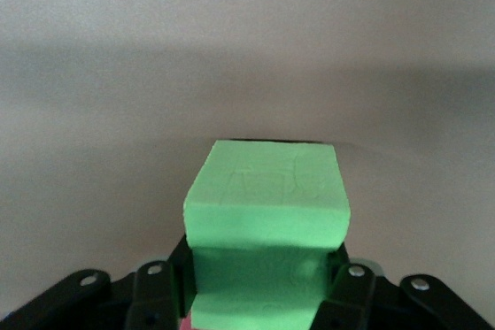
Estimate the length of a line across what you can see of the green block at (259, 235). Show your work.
True size ≈ 5.6 cm
Edge pixels: (187, 235), (345, 235)
Size in the image = 345 − 187 = 158 px
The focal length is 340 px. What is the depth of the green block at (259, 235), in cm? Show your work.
Distance = focal length × true size ÷ size in the image = 340 × 5.6 ÷ 158 = 12.1 cm
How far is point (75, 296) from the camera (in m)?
0.098
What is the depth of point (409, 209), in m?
0.200
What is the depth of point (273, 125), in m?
0.182
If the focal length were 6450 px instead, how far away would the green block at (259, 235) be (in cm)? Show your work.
Distance = focal length × true size ÷ size in the image = 6450 × 5.6 ÷ 158 = 228.6 cm
